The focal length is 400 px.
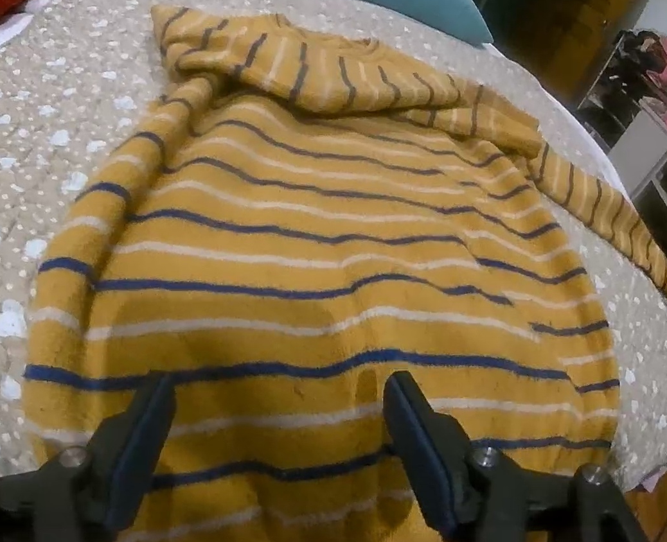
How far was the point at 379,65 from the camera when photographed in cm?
32.2

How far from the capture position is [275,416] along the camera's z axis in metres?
0.13

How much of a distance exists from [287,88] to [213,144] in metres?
0.08

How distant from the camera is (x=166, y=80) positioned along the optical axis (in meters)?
0.26

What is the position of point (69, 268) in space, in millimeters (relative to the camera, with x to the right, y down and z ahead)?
(-94, -1, 118)

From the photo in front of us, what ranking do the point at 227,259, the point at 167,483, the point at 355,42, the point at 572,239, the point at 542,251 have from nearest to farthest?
the point at 167,483 → the point at 227,259 → the point at 542,251 → the point at 572,239 → the point at 355,42

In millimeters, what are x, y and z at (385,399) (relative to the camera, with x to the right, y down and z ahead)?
(16, 38, 114)

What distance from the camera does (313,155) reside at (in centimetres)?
24.7

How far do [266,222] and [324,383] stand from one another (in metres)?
0.09

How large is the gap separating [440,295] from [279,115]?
0.532 feet

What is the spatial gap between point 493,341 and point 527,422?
0.05 meters

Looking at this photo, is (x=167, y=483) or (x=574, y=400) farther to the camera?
(x=574, y=400)

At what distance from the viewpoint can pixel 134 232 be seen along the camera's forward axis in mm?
154

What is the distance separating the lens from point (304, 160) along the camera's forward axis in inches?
9.47

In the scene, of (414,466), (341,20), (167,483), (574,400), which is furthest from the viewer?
(341,20)

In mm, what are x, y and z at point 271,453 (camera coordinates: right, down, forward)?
(-20, 64, 128)

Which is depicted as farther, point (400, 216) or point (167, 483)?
point (400, 216)

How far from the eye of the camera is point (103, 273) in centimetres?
13.6

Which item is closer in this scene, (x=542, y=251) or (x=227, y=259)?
(x=227, y=259)

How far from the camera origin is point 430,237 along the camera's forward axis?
8.42 inches

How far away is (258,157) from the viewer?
0.22 metres

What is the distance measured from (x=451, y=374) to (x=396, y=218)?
0.319ft

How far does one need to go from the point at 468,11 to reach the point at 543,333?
2.594 ft
